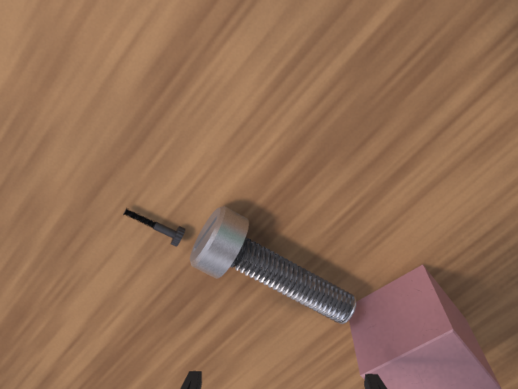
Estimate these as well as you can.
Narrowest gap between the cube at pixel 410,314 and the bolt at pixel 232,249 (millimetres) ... 6 mm
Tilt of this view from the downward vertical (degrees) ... 28 degrees
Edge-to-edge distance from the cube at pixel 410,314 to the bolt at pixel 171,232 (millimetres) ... 71 mm
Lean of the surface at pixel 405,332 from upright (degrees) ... 0 degrees
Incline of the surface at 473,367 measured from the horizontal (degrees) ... 0 degrees
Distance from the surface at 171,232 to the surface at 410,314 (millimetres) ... 88 mm
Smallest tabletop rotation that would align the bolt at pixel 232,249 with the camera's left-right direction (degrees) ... 33 degrees
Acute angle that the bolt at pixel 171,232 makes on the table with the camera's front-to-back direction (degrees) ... 63 degrees
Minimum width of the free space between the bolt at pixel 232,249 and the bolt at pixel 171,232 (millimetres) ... 5 mm
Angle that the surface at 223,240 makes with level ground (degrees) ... 38 degrees
